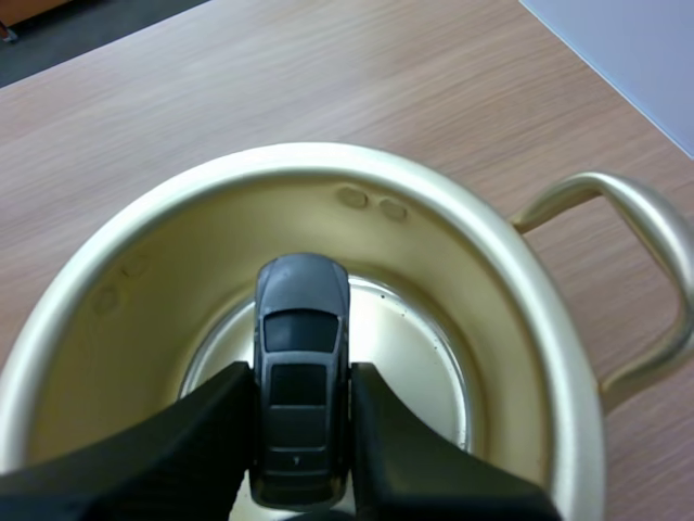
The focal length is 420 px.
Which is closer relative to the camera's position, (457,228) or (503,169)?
(457,228)

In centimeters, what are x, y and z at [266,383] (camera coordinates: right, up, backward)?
(-2.0, -2.9, -10.3)

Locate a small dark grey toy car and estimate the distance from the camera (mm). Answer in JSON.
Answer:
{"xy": [300, 375], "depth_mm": 102}

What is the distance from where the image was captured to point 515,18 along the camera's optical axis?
0.802 ft

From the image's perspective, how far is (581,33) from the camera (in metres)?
0.230

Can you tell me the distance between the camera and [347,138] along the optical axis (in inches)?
8.91

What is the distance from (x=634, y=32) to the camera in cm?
22.1

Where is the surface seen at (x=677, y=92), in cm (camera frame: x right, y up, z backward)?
(16.0, 8.4, -20.3)

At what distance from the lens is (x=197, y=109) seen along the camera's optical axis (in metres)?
0.253

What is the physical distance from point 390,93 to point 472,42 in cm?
5.8

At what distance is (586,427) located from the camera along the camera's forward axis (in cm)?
9.0

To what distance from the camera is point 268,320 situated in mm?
106

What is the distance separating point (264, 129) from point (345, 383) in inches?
6.96

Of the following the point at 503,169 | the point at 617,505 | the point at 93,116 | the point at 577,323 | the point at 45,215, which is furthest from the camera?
the point at 93,116

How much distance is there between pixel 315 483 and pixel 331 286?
48 mm

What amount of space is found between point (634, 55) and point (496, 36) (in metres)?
0.072

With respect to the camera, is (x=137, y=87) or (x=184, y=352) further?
(x=137, y=87)

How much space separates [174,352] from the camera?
16.1 cm
